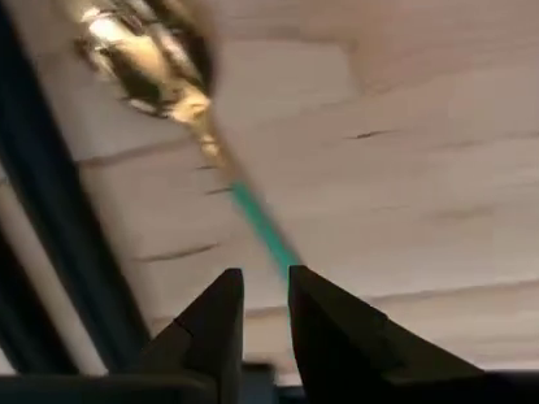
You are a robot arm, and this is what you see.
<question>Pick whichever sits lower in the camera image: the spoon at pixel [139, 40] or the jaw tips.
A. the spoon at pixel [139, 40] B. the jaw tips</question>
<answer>B</answer>
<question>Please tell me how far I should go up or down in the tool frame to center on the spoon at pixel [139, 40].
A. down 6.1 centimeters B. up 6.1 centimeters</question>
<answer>B</answer>
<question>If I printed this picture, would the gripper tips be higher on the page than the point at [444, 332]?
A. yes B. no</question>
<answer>A</answer>
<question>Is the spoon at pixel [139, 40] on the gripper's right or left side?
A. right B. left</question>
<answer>B</answer>
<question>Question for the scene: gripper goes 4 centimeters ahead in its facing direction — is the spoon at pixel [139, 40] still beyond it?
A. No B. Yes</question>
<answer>B</answer>
